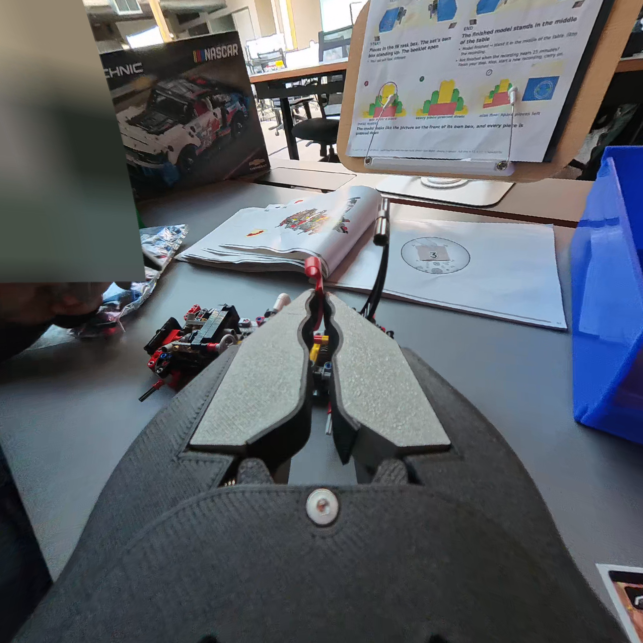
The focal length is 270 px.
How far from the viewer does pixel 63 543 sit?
18.5 cm

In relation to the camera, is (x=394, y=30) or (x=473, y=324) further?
(x=394, y=30)

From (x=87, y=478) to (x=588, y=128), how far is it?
62.5cm

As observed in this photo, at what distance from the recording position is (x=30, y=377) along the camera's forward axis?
0.300 metres

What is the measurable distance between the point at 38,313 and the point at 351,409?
15.33 inches

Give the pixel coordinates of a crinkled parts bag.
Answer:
(153, 250)

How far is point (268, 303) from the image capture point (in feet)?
1.105

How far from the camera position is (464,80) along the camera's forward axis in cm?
36.7

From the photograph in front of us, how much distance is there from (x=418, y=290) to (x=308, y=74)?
2.015 metres

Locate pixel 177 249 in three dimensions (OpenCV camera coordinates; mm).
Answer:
(-252, -126, 473)

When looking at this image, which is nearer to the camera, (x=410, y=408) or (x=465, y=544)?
(x=465, y=544)

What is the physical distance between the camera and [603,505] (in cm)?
16.1

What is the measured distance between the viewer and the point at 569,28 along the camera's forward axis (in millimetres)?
309

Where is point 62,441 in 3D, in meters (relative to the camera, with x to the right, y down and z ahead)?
(-0.230, 0.107, 0.239)

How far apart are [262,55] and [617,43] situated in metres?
5.465

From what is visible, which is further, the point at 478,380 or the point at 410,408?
the point at 478,380

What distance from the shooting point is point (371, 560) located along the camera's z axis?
0.142 feet

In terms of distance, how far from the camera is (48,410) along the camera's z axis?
265mm
